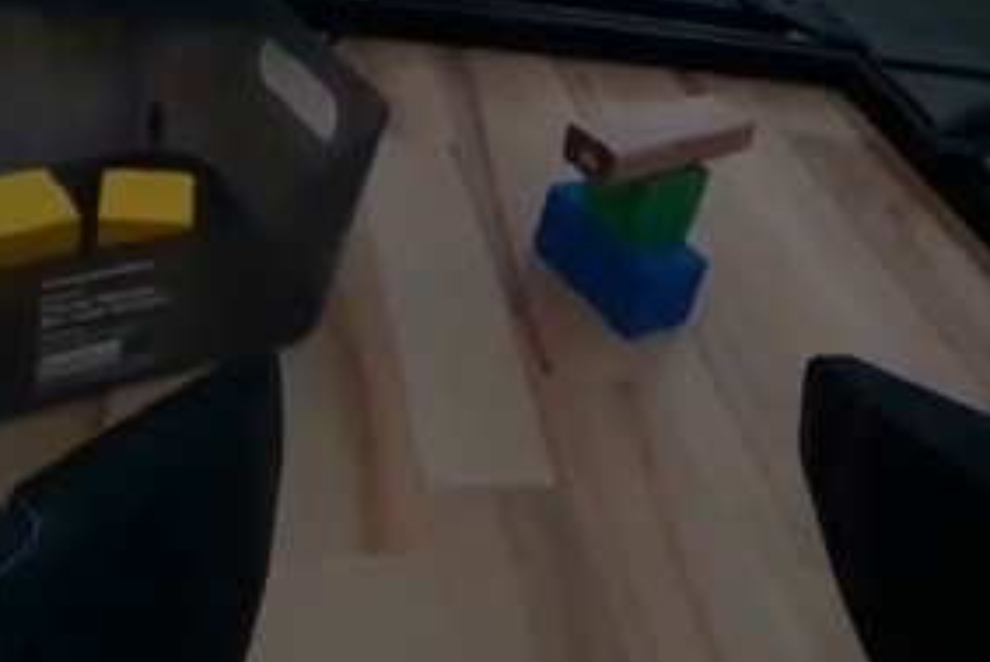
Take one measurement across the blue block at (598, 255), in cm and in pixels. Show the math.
True size ~ 6.6 cm
Edges: (539, 220), (689, 311)
Size in the image = sqrt((689 - 539)**2 + (311 - 220)**2) = 175 px
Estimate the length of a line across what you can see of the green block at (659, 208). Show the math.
True size ~ 3.6 cm
Edges: (599, 219), (699, 202)
Size in the image = sqrt((699 - 599)**2 + (219 - 202)**2) = 101 px
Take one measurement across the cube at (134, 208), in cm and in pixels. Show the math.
True size ~ 2.9 cm
Edges: (99, 208), (194, 208)
Size in the image = 194 - 99 = 95 px
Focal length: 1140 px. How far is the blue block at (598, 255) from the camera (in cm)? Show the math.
Distance from the camera = focal length * true size / size in the image = 1140 * 6.6 / 175 = 43.0 cm
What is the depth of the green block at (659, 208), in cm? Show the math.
Distance from the camera = focal length * true size / size in the image = 1140 * 3.6 / 101 = 40.6 cm
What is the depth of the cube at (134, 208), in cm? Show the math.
Distance from the camera = focal length * true size / size in the image = 1140 * 2.9 / 95 = 34.8 cm
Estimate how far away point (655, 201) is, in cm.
40.2
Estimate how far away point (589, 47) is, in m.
0.613
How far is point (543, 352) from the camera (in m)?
0.396
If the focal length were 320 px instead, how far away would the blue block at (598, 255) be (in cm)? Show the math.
Distance from the camera = focal length * true size / size in the image = 320 * 6.6 / 175 = 12.1 cm
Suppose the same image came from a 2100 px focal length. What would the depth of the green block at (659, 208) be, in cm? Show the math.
Distance from the camera = focal length * true size / size in the image = 2100 * 3.6 / 101 = 74.9 cm
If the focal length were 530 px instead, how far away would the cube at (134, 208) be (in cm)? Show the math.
Distance from the camera = focal length * true size / size in the image = 530 * 2.9 / 95 = 16.2 cm
